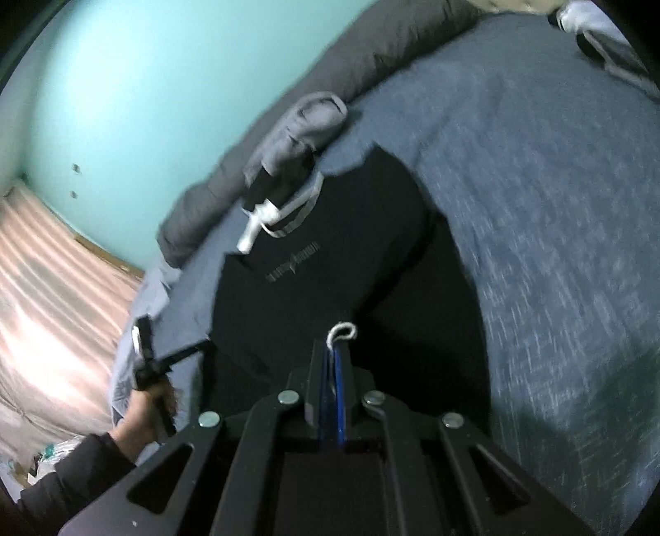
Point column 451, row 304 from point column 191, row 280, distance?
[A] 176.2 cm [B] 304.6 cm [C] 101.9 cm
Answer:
[C] 101.9 cm
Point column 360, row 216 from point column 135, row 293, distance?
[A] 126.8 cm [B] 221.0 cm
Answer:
[B] 221.0 cm
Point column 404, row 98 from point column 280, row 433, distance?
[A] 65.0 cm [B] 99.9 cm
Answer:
[A] 65.0 cm
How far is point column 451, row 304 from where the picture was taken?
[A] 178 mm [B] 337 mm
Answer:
[A] 178 mm
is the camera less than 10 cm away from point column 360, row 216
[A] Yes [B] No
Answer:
[B] No
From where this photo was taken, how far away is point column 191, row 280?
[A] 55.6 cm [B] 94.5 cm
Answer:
[B] 94.5 cm
